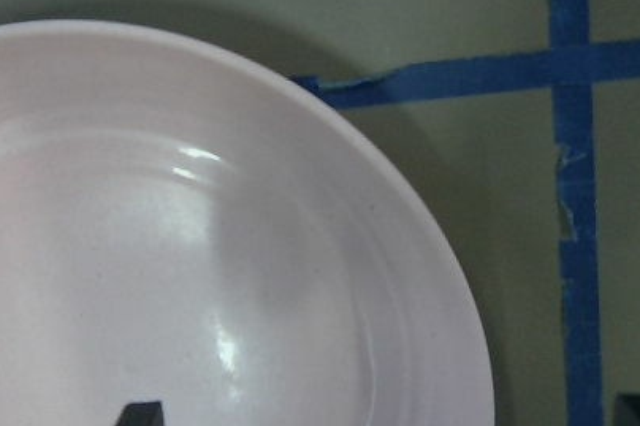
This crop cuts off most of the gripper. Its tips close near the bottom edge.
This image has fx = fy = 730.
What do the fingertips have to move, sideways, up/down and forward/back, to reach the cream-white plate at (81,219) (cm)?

8.1 cm to the left / 3.3 cm up / 4.8 cm forward

